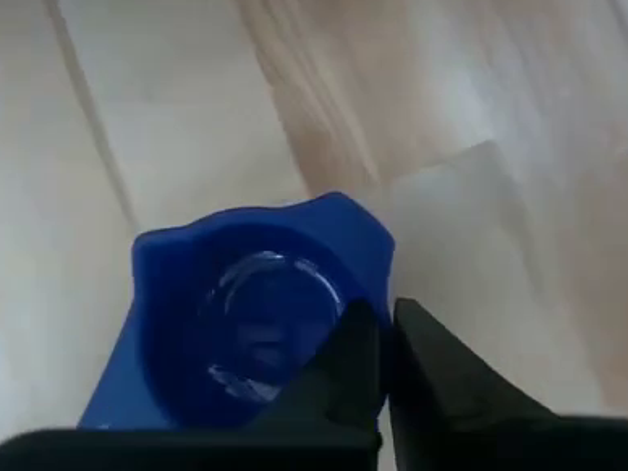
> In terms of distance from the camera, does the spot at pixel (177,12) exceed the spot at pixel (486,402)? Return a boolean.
true
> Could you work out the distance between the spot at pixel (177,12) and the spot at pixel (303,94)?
around 3.9 cm
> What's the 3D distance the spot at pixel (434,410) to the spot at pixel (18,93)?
around 13.4 cm
